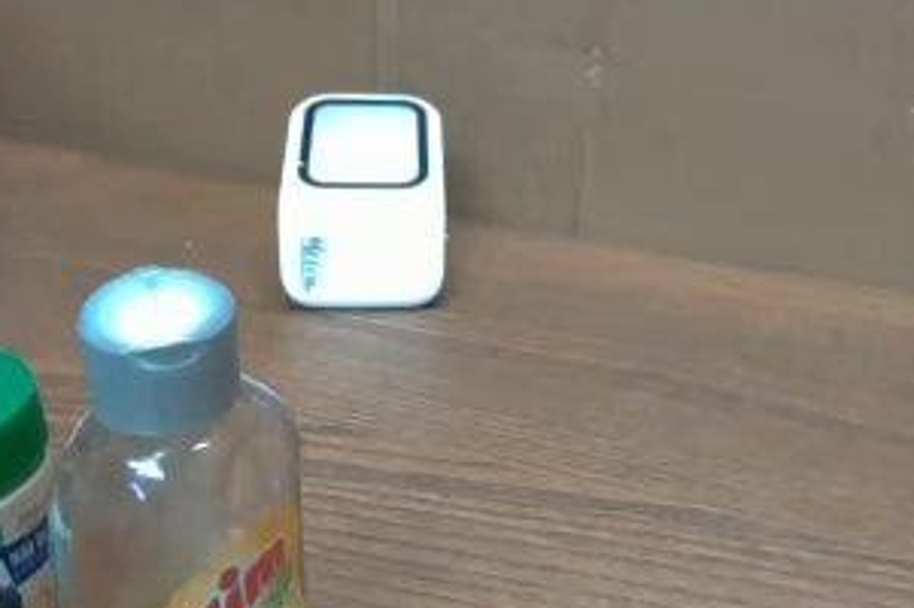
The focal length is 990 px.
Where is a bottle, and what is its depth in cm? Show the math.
Position in the image: (177, 551)
Opposite edges: (56, 554), (299, 537)
Apparent span = √((299 − 56)² + (554 − 537)²) = 244 px
Physical span ≈ 5.3 cm
Distance = focal length × physical span ÷ apparent span = 990 × 5.3 ÷ 244 = 21.5 cm
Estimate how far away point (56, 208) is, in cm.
66.0
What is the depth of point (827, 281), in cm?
61.3
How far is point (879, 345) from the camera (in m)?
0.54
